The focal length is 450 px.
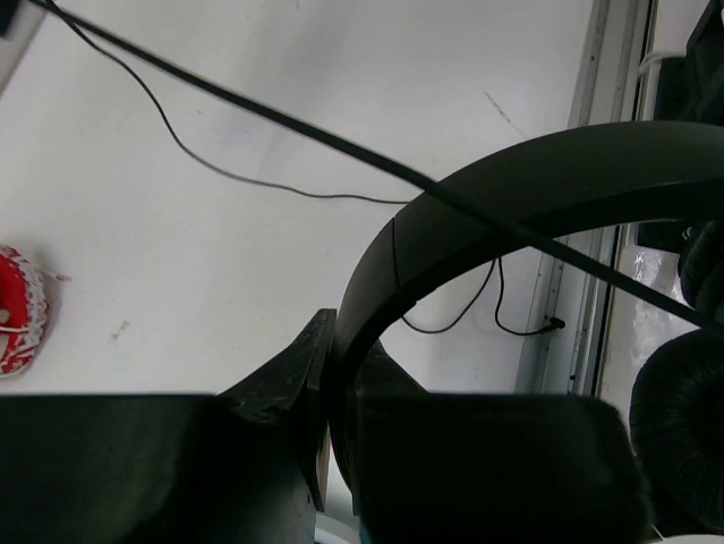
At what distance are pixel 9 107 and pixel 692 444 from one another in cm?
75.8

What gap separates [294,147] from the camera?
0.48 m

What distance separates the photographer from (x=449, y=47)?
48.8cm

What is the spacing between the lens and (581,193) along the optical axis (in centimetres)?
7.0

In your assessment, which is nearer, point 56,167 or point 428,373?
point 428,373

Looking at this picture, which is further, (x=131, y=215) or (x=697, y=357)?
(x=131, y=215)

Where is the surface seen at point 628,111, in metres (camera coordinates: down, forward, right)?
(-0.156, 0.431, 0.260)

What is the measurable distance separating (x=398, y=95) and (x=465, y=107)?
7.3 cm

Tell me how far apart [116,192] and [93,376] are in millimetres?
206

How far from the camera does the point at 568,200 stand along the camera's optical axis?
0.229 ft

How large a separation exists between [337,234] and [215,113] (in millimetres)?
216

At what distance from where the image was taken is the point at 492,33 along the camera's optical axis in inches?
19.09

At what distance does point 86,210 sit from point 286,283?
10.30 inches

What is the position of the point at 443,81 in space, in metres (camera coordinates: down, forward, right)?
(-0.204, 0.476, 0.087)

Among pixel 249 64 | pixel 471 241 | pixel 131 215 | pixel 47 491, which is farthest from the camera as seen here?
pixel 249 64

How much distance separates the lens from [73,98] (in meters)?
0.56

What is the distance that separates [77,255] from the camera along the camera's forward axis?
48.8 cm

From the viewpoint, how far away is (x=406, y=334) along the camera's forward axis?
40.5cm

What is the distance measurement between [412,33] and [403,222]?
0.48 m

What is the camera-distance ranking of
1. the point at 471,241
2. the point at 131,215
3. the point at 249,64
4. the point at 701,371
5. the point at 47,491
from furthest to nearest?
the point at 249,64
the point at 131,215
the point at 701,371
the point at 471,241
the point at 47,491

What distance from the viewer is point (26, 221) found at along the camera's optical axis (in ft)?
1.68

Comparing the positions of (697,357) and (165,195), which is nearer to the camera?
(697,357)

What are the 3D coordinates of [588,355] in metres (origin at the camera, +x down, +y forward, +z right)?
(0.071, 0.378, 0.194)
